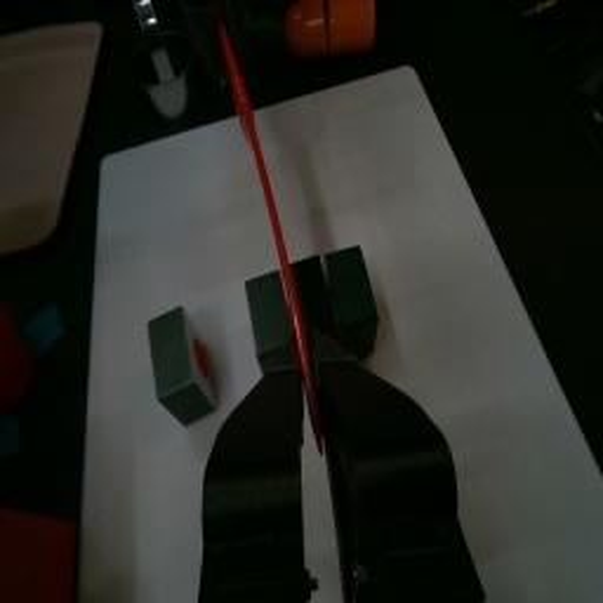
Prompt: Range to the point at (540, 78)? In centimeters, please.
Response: 26.5 centimeters

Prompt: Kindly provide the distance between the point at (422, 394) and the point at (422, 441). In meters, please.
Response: 0.120 meters

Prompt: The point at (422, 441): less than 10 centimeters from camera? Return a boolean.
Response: true

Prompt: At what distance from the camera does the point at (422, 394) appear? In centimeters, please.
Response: 18.9 centimeters

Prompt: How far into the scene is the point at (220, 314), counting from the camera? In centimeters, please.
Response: 22.2 centimeters

